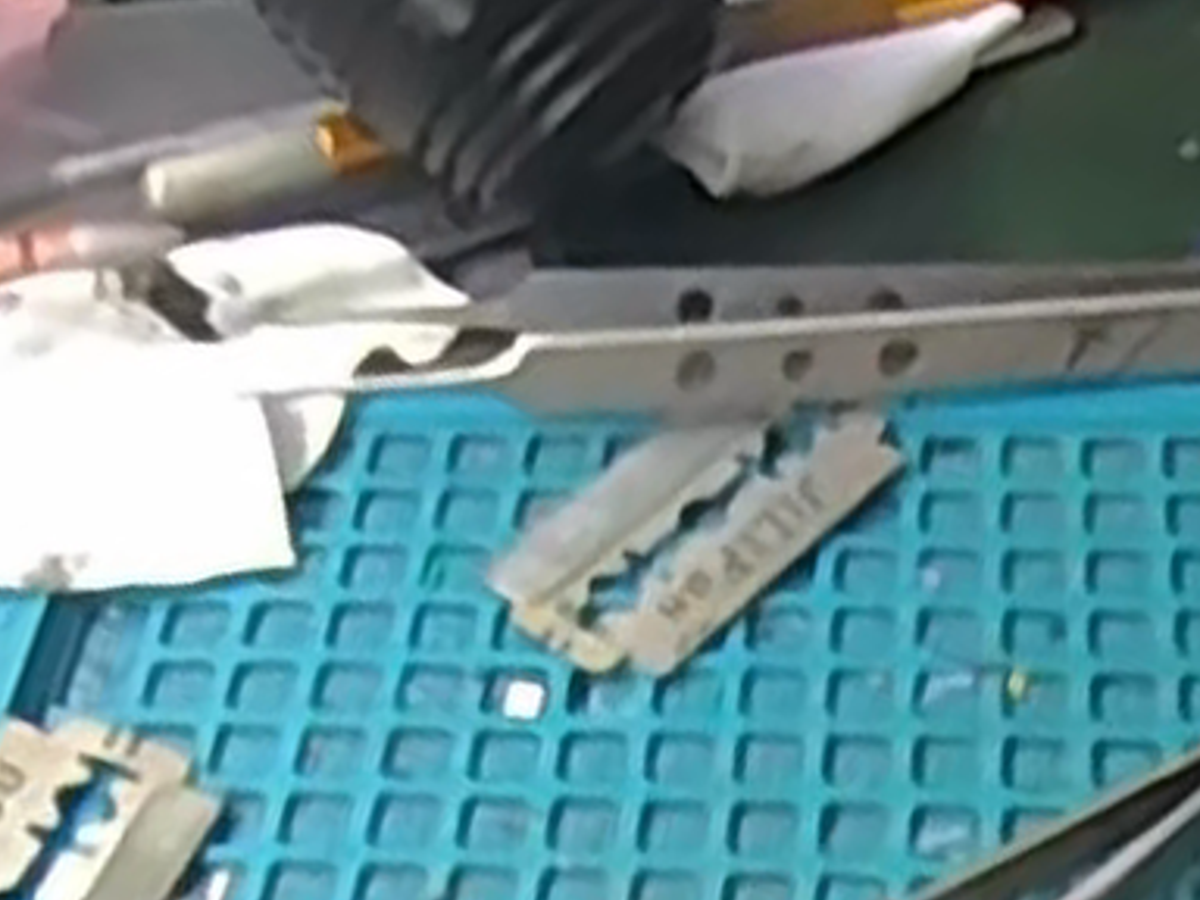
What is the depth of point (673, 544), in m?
0.240
